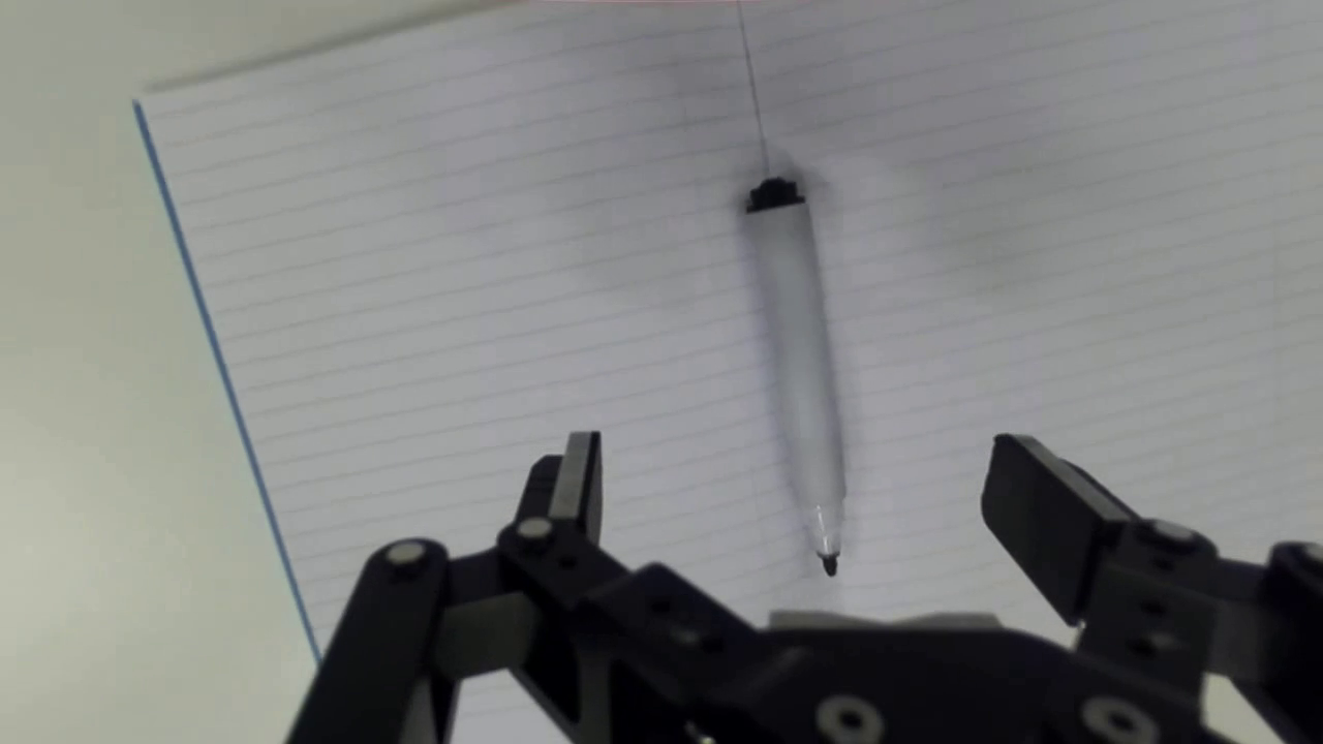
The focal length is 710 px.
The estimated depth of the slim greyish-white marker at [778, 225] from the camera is 8.2 in.
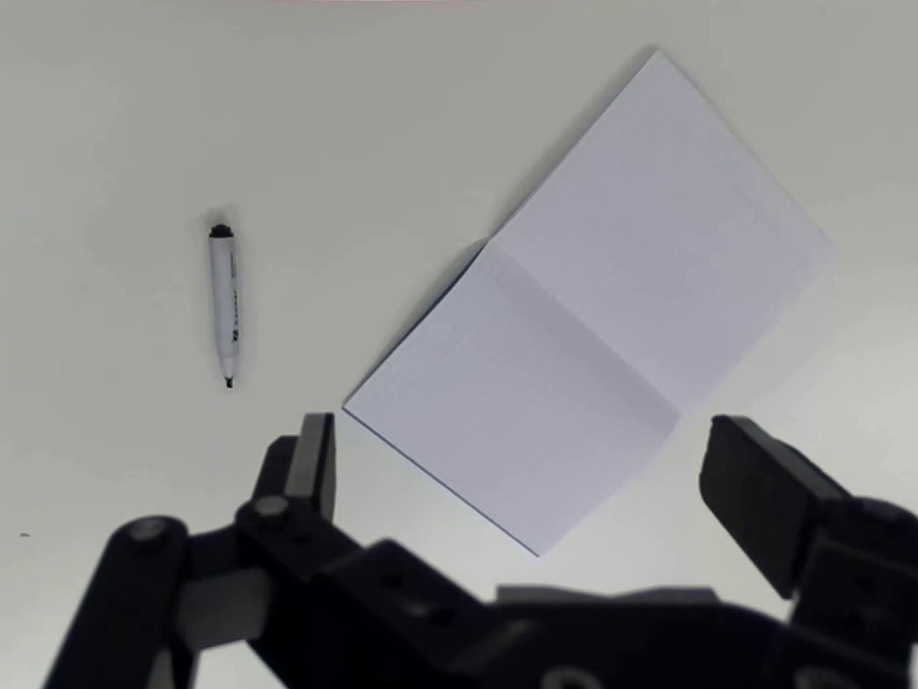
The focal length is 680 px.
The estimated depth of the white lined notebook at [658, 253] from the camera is 20.6 in.
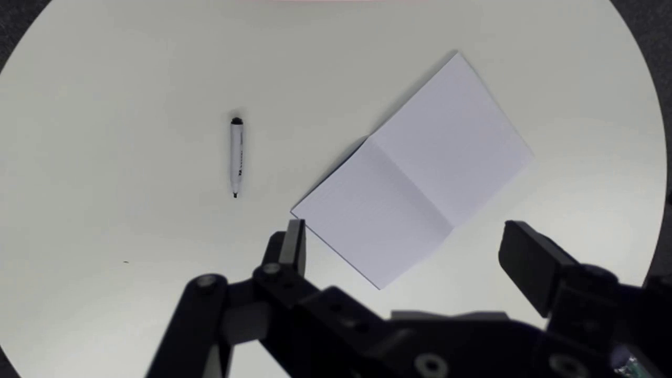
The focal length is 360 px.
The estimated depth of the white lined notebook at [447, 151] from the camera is 22.4 in.
